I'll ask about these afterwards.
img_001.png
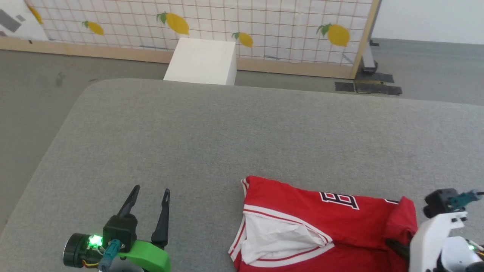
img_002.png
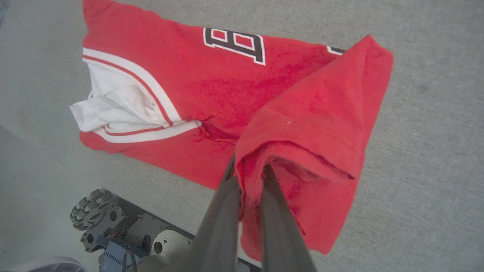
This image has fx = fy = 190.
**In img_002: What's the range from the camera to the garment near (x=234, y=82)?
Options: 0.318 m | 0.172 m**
0.172 m

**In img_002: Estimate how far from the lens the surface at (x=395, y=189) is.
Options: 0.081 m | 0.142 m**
0.142 m

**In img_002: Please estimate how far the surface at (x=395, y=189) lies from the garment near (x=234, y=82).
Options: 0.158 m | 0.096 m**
0.158 m

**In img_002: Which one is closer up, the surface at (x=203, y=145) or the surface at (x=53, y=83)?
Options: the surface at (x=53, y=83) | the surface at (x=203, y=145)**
the surface at (x=203, y=145)

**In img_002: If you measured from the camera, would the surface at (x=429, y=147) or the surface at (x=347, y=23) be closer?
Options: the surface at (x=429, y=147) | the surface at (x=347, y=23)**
the surface at (x=429, y=147)

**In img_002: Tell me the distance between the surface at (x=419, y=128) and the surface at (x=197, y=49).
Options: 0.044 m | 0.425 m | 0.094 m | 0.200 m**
0.200 m

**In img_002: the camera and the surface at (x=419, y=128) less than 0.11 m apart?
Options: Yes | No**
No

